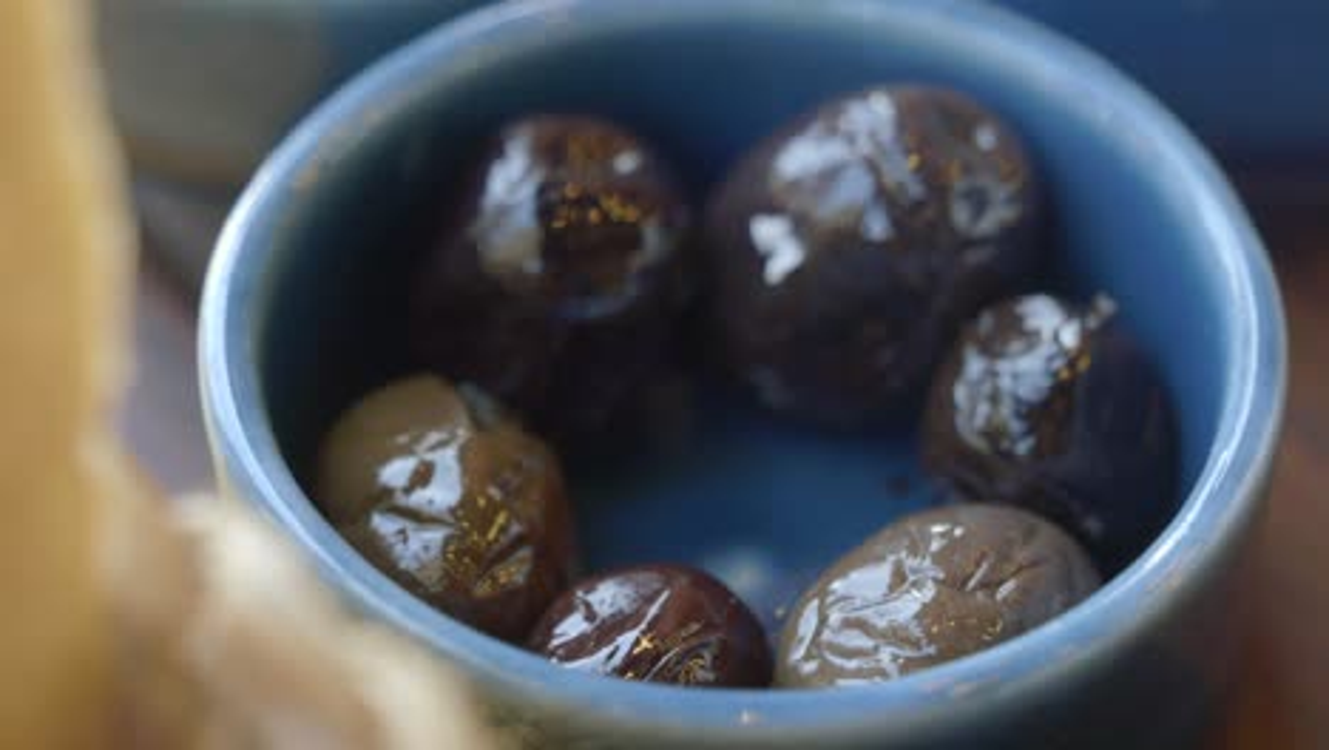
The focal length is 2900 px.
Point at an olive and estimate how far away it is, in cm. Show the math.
Pixel: (867, 248)
Edge pixels: (739, 379), (995, 115)
Size in the image = √((995 − 739)² + (379 − 115)²) = 368 px
True size ≈ 2.3 cm
Depth = focal length × true size ÷ size in the image = 2900 × 2.3 ÷ 368 = 18.1 cm
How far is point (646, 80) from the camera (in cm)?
19.1
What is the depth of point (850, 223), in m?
0.180
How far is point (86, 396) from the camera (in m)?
0.101
